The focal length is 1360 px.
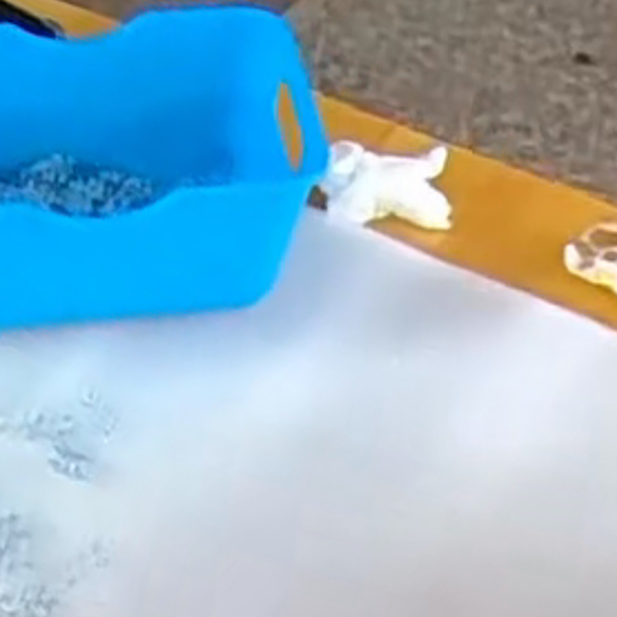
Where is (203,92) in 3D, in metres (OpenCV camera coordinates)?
(-0.039, -0.081, 0.506)

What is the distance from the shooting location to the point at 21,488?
420 mm

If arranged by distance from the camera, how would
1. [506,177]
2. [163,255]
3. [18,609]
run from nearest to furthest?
1. [18,609]
2. [163,255]
3. [506,177]

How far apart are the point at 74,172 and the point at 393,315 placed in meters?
0.131

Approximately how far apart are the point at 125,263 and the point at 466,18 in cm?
113.9

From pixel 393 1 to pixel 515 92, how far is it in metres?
0.200

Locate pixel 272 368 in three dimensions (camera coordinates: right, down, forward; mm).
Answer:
(-12, 21, 469)

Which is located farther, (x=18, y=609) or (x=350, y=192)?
(x=350, y=192)

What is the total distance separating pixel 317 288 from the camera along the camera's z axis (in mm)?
496

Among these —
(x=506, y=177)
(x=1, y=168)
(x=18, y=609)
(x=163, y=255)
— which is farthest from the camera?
(x=506, y=177)

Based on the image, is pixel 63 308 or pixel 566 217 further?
pixel 566 217

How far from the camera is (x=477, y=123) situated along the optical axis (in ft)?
4.547

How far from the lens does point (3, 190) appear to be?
0.503 meters

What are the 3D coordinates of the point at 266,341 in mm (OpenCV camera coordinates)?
(-15, 12, 474)

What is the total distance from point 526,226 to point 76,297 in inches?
7.23

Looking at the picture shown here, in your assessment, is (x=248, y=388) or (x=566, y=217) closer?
(x=248, y=388)

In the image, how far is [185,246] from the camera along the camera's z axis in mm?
450

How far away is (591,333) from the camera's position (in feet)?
1.612

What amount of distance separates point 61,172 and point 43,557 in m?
0.164

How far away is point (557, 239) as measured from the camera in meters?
0.539

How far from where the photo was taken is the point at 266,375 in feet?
1.531

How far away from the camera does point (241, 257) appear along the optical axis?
0.460 metres

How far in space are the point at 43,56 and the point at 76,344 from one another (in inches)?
4.28
